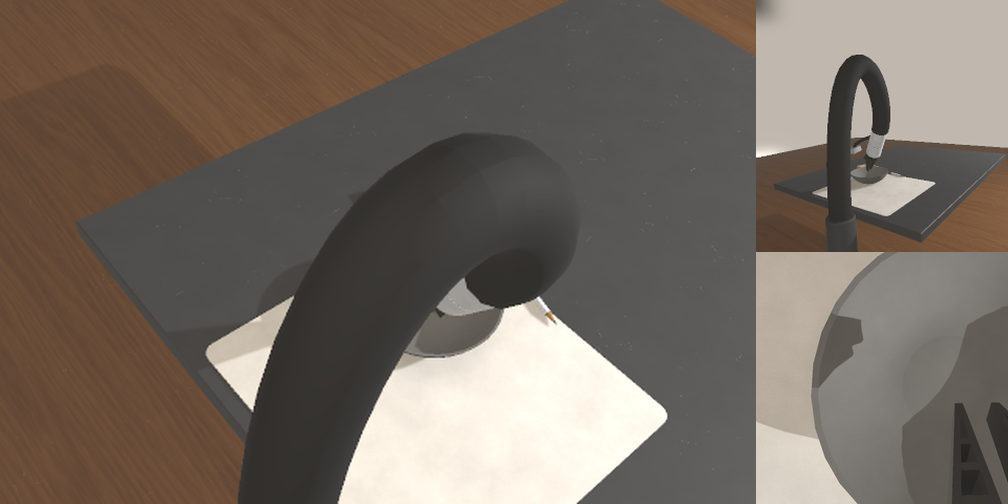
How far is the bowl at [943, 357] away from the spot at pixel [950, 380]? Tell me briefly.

1.9 cm

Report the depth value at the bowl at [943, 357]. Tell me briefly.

Around 14.0 cm.

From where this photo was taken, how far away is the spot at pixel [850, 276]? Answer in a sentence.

I'd estimate 13.7 cm.

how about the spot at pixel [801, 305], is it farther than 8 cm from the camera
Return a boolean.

True

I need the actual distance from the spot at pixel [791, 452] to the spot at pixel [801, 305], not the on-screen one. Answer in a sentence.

I get 9.8 cm.

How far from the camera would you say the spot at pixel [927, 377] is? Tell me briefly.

Estimated at 14.0 cm.

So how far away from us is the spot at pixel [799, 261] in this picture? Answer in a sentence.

I'd estimate 13.5 cm.

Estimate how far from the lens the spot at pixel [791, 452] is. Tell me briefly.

Looks like 14.2 cm.

